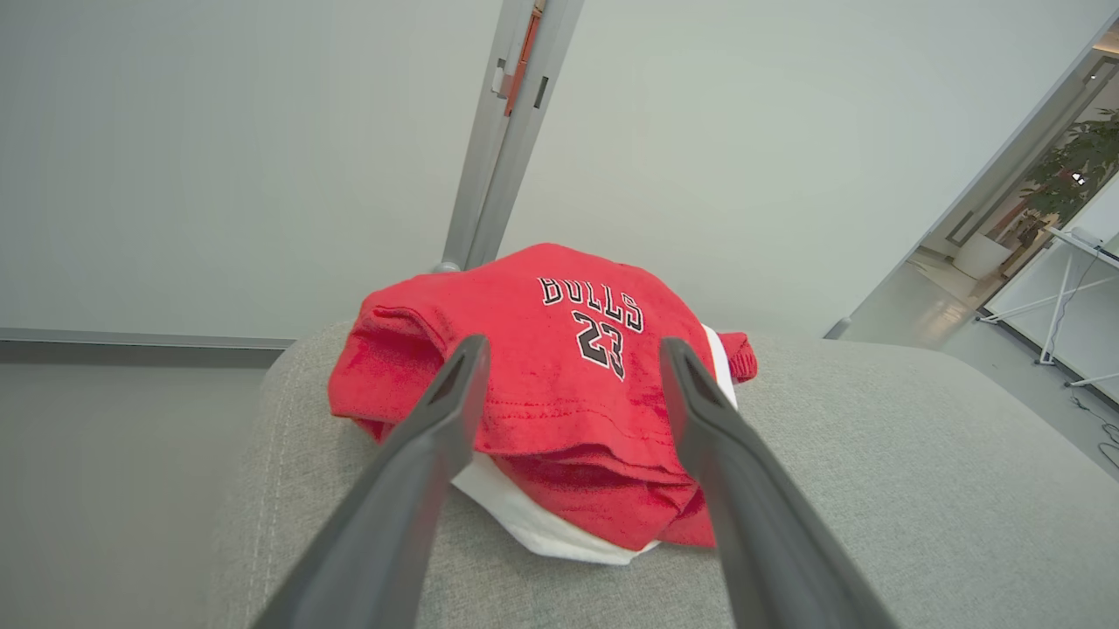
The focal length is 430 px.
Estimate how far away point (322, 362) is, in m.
0.28
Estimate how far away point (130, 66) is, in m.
0.37
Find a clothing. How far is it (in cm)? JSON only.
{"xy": [560, 410], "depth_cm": 16.2}
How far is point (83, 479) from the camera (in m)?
0.44
